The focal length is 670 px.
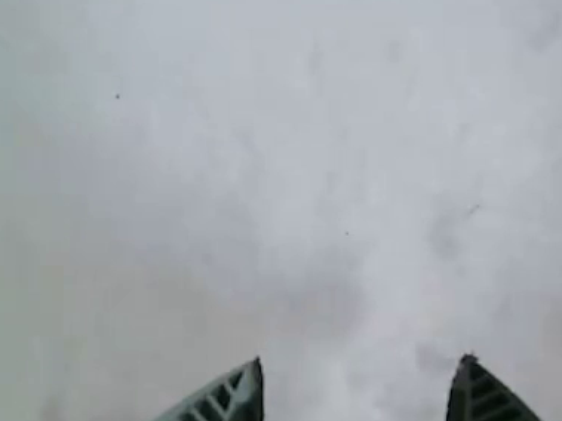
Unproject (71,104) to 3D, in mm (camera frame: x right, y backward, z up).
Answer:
(-54, -177, 27)

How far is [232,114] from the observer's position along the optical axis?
0.568 ft

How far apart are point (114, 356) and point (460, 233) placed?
0.09 m

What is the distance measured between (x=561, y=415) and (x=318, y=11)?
0.12 metres

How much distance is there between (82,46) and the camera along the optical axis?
18.1 centimetres

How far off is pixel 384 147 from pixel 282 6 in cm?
4.6

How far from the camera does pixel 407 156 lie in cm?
16.7

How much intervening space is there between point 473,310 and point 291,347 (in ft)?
0.15

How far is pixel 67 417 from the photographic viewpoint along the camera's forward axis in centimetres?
15.8

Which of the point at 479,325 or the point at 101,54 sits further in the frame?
the point at 101,54

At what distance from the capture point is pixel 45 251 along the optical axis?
0.17 m

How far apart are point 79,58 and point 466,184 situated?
104 mm

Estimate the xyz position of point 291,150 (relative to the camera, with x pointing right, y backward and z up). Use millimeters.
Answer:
(3, -170, 15)

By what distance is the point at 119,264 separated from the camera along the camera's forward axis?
0.17 metres

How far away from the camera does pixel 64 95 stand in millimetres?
178

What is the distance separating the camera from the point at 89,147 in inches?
6.85

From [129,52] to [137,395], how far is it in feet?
0.29

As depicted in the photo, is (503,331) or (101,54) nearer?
(503,331)

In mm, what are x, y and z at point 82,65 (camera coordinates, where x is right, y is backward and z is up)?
(-51, -179, 37)

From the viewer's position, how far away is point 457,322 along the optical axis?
0.515 feet
